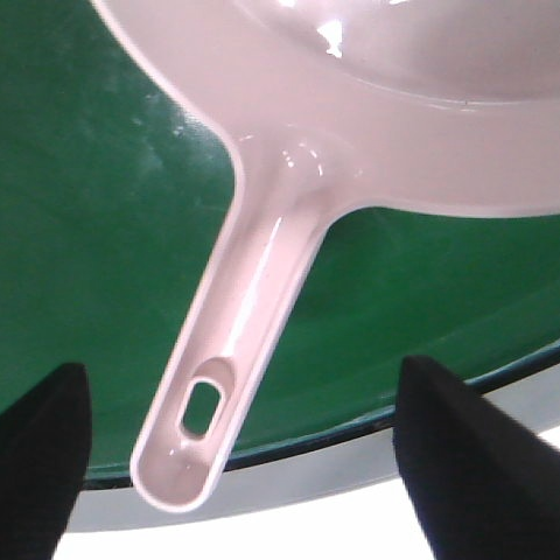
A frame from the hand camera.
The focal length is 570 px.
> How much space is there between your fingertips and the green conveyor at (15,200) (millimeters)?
209 millimeters
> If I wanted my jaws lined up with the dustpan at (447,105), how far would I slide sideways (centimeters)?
7 centimeters to the right
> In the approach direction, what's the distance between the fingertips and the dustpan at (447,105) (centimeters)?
9 centimeters
